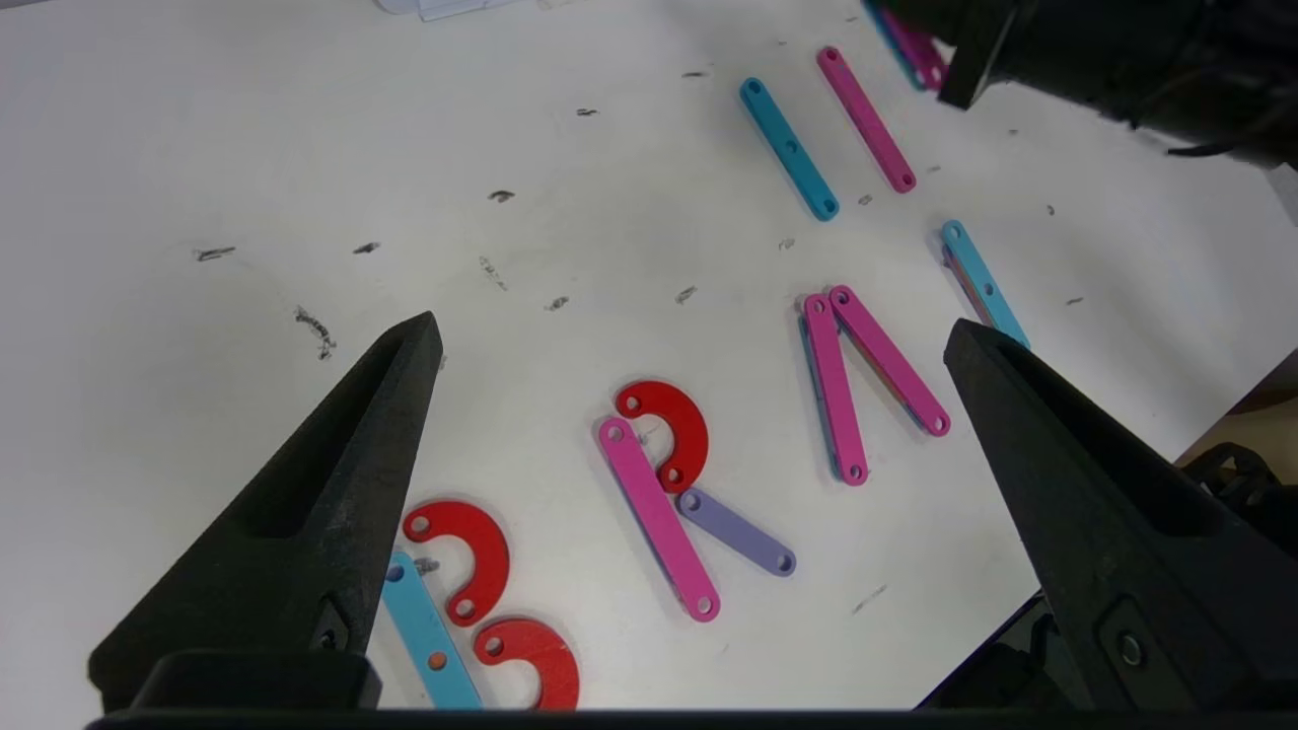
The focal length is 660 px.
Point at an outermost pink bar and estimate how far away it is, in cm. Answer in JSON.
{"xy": [817, 312], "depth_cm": 44.6}
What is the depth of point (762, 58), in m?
0.495
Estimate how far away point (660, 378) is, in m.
0.414
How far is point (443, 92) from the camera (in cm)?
41.3
